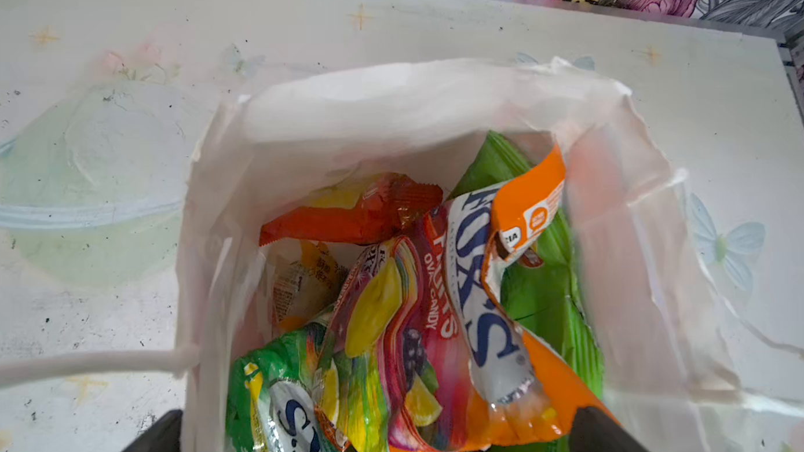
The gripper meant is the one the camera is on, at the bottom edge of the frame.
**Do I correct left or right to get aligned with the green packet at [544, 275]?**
right

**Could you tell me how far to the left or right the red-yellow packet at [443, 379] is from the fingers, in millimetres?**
right: 21mm

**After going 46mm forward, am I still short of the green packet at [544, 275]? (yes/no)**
yes

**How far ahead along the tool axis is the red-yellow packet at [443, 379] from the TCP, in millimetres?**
36mm

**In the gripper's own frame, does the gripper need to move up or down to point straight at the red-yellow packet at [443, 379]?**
down

